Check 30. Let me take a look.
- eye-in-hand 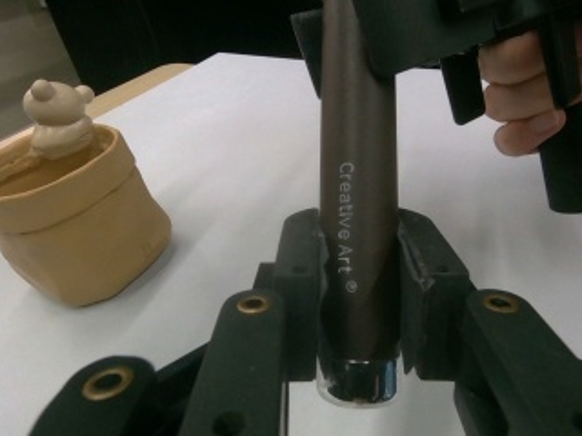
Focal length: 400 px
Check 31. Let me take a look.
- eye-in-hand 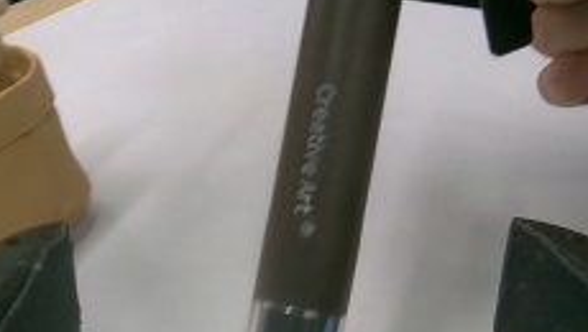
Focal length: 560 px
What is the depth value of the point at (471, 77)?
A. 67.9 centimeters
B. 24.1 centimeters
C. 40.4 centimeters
C
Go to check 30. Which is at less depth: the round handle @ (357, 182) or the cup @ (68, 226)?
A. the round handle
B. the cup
A
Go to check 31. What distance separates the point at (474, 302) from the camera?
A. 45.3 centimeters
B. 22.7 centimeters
B
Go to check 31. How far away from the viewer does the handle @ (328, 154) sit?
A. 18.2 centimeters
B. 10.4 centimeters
B
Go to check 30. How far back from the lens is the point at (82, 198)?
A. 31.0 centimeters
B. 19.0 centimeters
B
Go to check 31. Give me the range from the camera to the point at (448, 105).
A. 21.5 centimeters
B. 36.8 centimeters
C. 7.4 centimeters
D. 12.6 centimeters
B
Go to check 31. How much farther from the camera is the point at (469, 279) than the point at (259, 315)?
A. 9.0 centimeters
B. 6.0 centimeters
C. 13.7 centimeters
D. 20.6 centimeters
C
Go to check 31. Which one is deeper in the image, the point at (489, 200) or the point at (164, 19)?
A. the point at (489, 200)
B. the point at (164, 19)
B
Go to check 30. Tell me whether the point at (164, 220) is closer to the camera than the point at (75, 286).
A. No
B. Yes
A
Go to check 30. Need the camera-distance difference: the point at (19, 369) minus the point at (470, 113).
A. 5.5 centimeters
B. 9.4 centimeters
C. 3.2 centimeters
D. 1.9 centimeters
C
